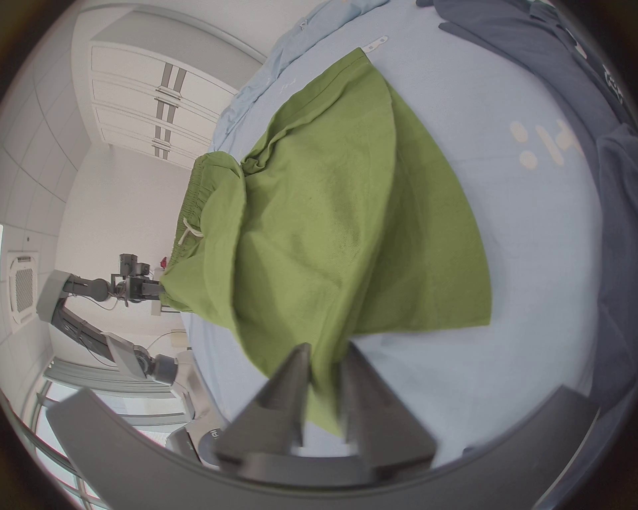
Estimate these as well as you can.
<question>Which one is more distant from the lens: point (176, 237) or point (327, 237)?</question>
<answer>point (176, 237)</answer>
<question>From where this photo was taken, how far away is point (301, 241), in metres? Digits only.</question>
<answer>0.116</answer>
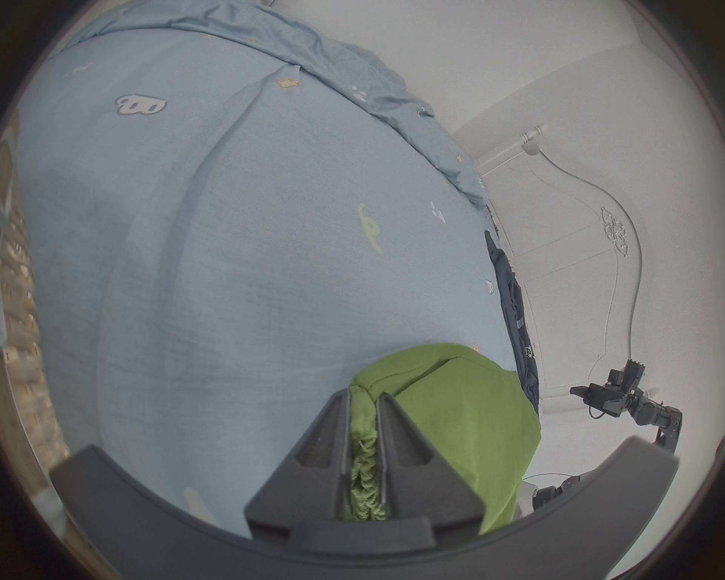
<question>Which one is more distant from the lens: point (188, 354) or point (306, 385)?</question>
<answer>point (306, 385)</answer>
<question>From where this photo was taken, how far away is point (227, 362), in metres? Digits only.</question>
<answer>0.074</answer>
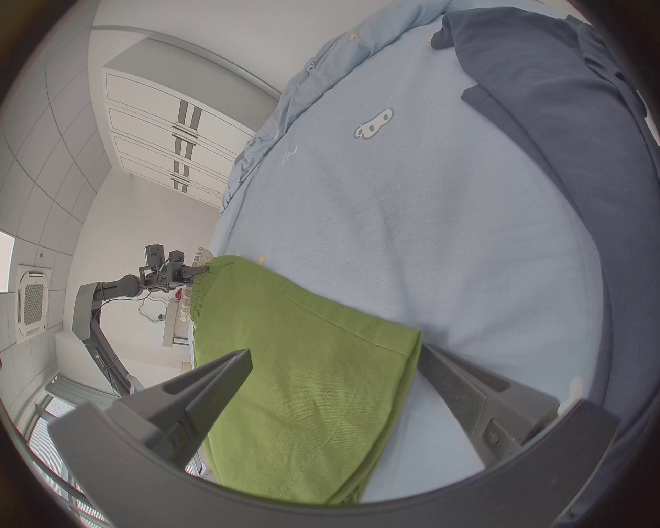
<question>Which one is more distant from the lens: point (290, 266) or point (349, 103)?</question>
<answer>point (349, 103)</answer>
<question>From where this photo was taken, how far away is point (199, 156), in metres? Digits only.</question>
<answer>1.251</answer>
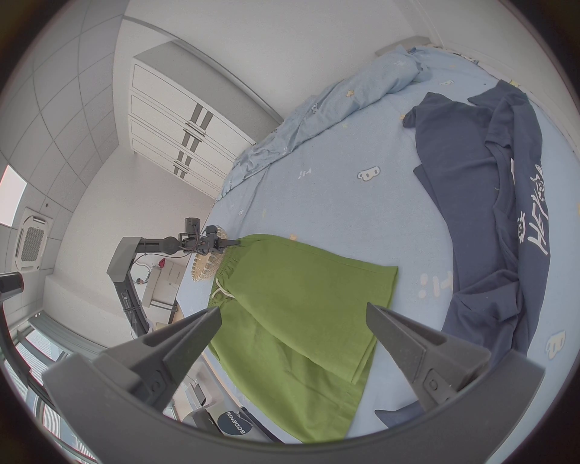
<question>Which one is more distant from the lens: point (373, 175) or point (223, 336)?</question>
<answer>point (223, 336)</answer>
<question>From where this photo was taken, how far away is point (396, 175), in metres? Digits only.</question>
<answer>0.255</answer>
